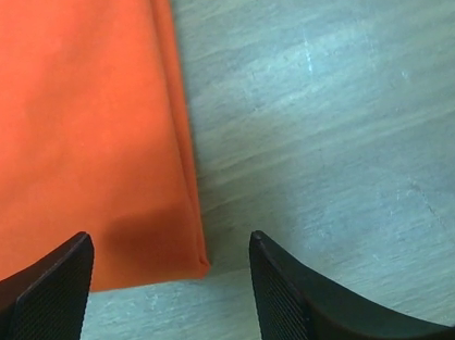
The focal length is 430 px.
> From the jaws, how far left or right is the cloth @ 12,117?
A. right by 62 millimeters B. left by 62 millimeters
B. left by 62 millimeters
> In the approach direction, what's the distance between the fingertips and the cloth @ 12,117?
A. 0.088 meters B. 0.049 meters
B. 0.049 meters
